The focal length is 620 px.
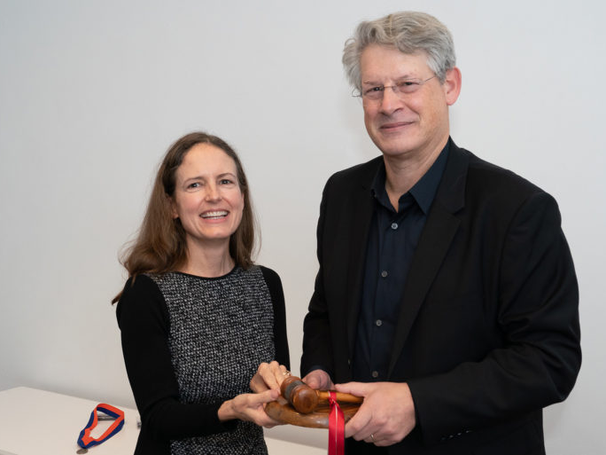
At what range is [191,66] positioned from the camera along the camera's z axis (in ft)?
10.2

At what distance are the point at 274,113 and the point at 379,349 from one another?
1630mm

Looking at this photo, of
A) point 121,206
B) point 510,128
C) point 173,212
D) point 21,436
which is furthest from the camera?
point 121,206

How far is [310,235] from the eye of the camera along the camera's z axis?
290 centimetres

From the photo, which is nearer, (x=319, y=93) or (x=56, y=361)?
(x=319, y=93)

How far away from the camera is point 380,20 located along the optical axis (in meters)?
1.52

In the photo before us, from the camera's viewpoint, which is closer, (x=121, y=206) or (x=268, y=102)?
(x=268, y=102)

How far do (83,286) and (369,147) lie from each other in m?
1.93

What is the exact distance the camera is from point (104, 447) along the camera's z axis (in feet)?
8.95

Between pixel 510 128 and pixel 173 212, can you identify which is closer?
pixel 173 212

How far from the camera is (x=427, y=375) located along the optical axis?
1447mm

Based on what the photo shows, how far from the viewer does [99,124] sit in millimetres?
3454

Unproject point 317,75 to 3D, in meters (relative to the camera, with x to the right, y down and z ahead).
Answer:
(0.07, -0.68, 2.79)

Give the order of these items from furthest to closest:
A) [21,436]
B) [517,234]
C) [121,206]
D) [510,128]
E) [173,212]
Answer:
[121,206], [21,436], [510,128], [173,212], [517,234]

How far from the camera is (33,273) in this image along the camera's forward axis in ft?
12.4

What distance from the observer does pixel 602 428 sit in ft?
7.60

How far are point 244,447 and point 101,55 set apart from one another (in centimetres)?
245

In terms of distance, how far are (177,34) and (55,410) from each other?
2.08 m

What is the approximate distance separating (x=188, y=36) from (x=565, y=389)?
246 cm

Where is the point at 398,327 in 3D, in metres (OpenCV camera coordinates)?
(0.23, 0.24, 1.46)

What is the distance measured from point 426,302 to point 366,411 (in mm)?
310

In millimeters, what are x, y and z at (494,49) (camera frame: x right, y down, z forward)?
(738, -685, 2374)

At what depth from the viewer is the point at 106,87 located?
341 centimetres
